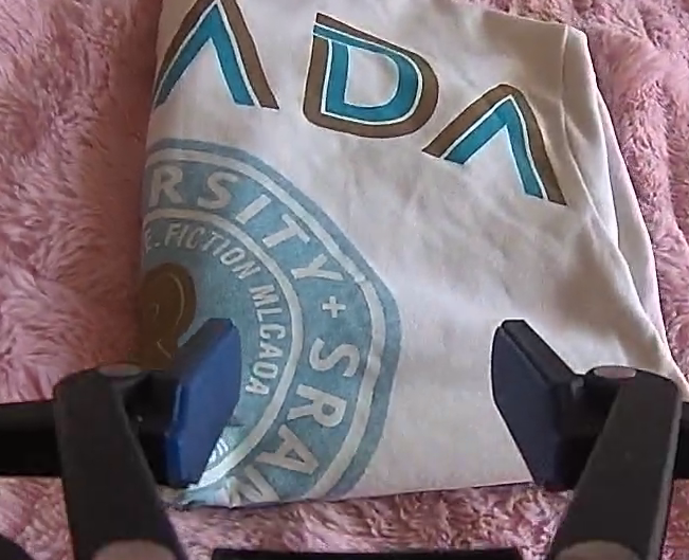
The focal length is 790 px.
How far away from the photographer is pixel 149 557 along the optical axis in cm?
6.5

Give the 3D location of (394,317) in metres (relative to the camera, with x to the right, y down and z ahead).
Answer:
(0.019, 0.014, 0.301)

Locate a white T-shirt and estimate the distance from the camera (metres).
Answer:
(379, 196), 0.337 metres

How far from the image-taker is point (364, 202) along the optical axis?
0.335m

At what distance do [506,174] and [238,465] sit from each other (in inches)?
7.43

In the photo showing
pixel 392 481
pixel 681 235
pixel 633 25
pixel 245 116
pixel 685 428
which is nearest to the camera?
pixel 685 428

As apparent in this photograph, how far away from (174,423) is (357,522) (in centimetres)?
18.5

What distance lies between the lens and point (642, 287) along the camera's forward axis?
0.349m

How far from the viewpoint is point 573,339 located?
0.321m

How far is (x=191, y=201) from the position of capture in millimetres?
302

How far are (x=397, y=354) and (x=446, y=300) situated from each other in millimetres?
36

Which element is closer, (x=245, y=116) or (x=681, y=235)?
(x=245, y=116)

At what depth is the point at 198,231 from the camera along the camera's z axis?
0.293 meters

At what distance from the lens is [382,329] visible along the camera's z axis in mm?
296

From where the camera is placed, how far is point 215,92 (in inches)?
13.27

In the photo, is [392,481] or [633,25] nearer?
[392,481]

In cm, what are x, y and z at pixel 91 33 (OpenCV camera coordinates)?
(-12.5, -11.7, 36.1)

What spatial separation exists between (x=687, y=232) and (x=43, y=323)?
0.332 m
